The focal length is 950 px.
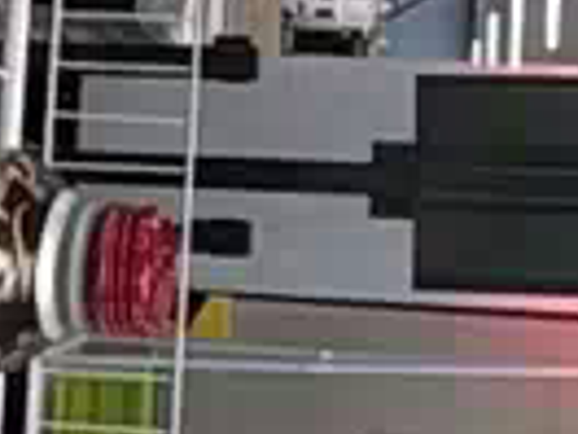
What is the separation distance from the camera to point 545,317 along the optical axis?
6.828 feet

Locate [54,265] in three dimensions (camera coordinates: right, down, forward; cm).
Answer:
(-6.3, 1.3, 25.7)

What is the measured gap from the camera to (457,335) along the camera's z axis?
82.81 inches

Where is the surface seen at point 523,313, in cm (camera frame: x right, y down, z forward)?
(50.4, 20.4, 209.6)

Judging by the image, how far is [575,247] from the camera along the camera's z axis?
1390mm

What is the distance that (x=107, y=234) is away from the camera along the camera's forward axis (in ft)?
0.872

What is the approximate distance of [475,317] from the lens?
2100 mm

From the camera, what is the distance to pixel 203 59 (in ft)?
5.441

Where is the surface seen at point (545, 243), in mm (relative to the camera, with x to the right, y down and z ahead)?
(370, 36, 1395)

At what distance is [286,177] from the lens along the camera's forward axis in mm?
1397

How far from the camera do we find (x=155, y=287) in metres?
0.268

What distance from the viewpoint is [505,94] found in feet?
4.737
